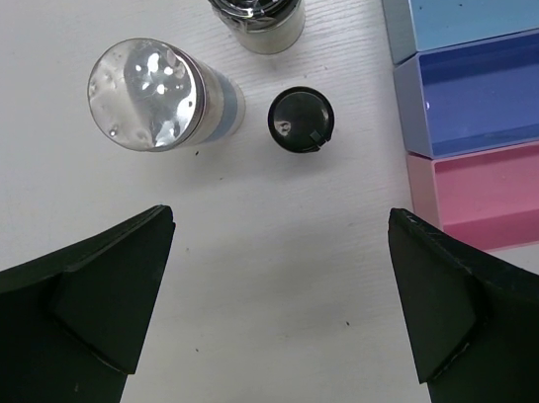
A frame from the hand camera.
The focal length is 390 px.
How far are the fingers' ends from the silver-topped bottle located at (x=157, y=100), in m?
I'd put it at 0.09 meters.
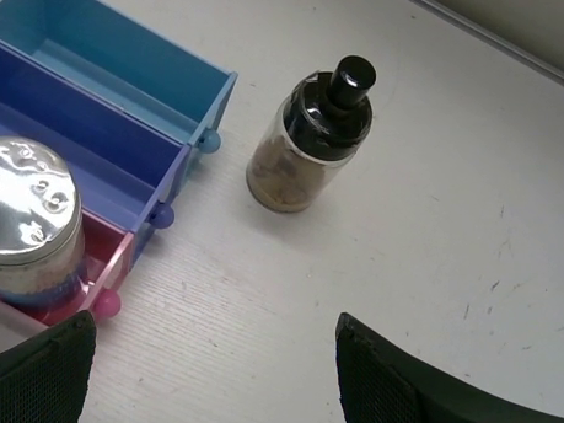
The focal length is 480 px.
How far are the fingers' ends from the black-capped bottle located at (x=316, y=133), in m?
I'd put it at 0.20 meters.
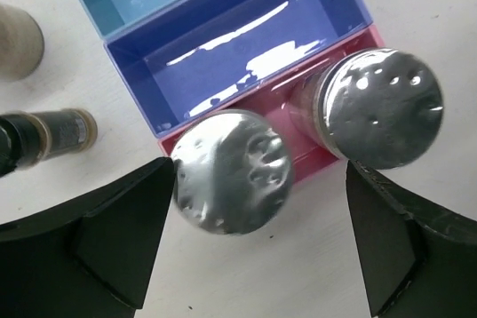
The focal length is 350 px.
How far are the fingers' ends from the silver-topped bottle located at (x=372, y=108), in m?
I'd put it at 0.06 meters.
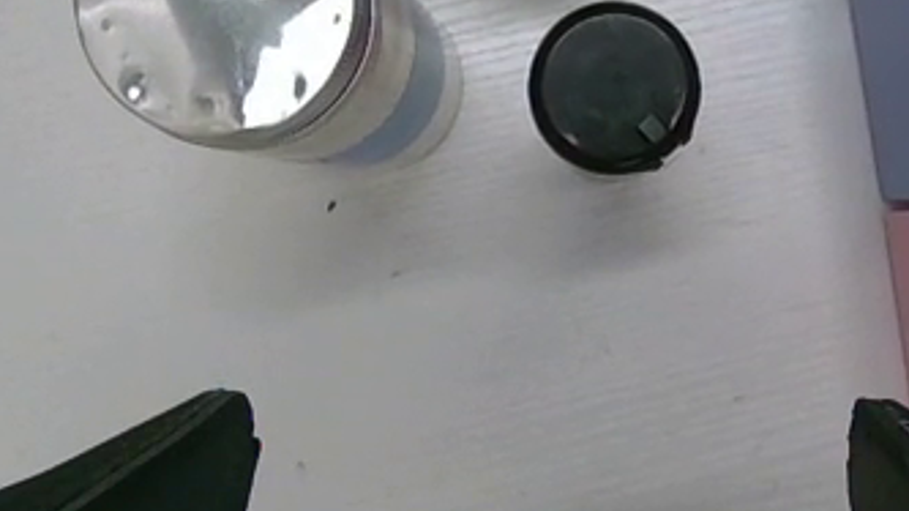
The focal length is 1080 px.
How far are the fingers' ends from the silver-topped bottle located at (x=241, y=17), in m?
I'd put it at 0.11 meters.
